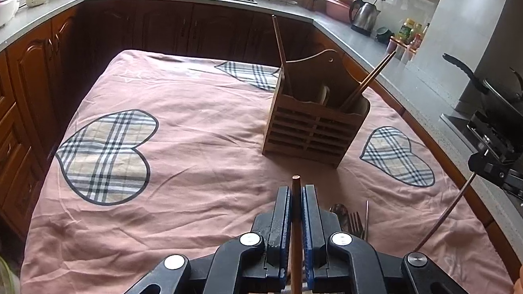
<question>Say the depth of the dusty pink cloth seen at (213, 180). Report lengths in centimetres.</question>
<answer>33.4</answer>
<question>Give your best guess for how wide the brown slatted wooden utensil holder seen at (308, 129) is. Report lengths in centimetres.</question>
<answer>14.9</answer>
<question>What is the distance between the camera and the brown slatted wooden utensil holder seen at (308, 129)? Report lengths in centimetres.</question>
<answer>39.1</answer>
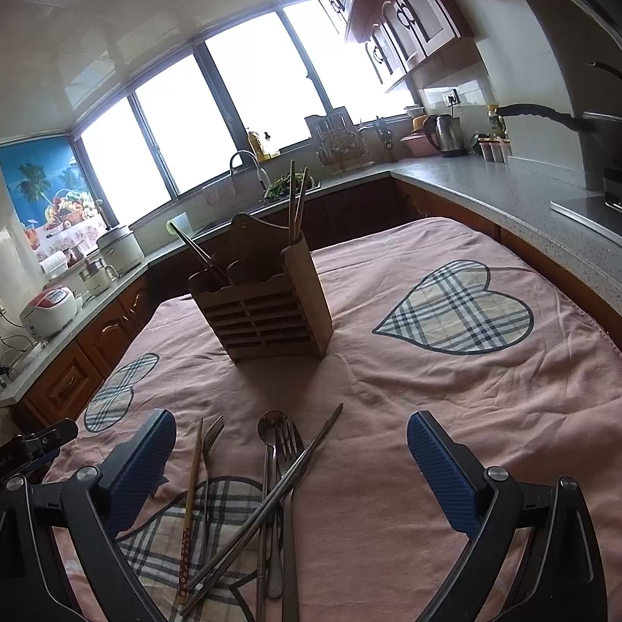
<question>Say the depth of the wooden slatted utensil holder seen at (273, 309). Report lengths in centimetres.</question>
<answer>34.0</answer>
<question>Give your best guess for how wide the wooden slatted utensil holder seen at (273, 309) is. Report lengths in centimetres.</question>
<answer>15.8</answer>
<question>What is the distance between the camera and the pink cloth seen at (364, 472)? Report lengths in centimetres.</question>
<answer>20.9</answer>
